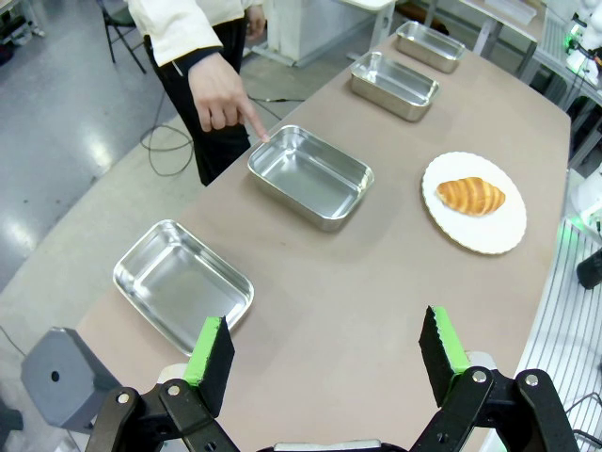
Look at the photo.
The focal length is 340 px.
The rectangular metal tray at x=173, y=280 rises 0.047 metres from the table.
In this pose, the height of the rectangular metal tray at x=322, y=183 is 0.050 metres.
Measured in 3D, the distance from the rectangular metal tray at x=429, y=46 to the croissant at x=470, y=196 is 0.563 metres.
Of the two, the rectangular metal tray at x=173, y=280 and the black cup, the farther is the black cup.
